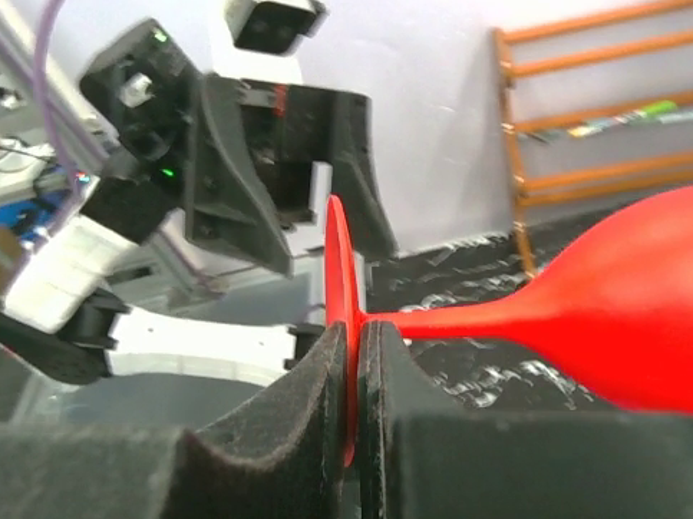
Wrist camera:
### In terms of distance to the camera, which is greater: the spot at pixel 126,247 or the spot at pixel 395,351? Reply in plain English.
I'd go with the spot at pixel 126,247.

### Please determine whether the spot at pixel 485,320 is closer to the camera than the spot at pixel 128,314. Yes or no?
yes

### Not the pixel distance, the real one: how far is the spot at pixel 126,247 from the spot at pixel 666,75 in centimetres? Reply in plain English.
68.7 cm or so.

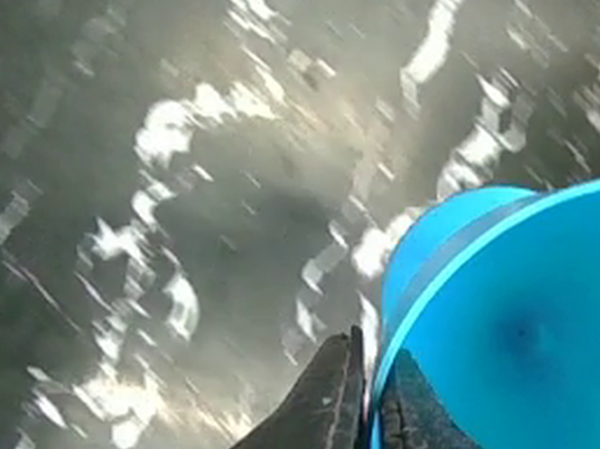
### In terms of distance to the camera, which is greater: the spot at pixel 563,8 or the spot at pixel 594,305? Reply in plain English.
I'd go with the spot at pixel 563,8.

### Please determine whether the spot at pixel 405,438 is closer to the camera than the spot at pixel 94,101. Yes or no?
yes

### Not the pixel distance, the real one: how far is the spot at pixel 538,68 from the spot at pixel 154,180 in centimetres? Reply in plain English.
18.6 cm or so.

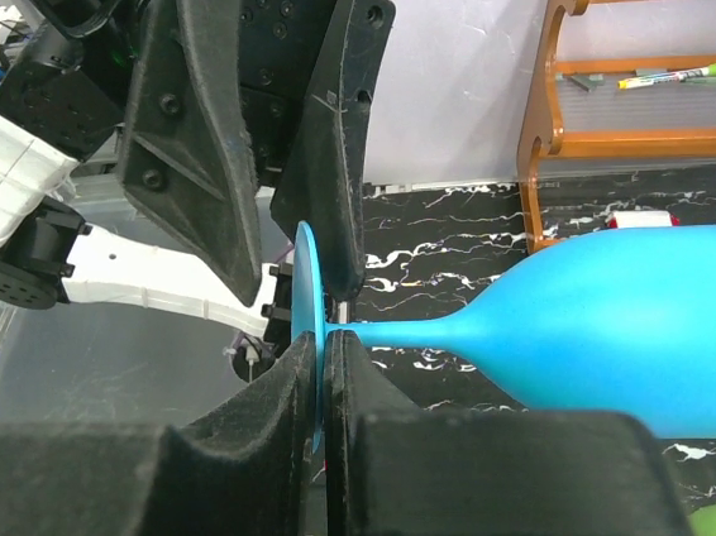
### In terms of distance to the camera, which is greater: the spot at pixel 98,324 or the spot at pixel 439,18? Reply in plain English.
I'd go with the spot at pixel 98,324.

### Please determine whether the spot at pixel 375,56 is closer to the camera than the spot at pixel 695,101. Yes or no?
yes

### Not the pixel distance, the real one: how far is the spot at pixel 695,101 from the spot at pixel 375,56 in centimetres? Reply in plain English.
53.0 cm or so.

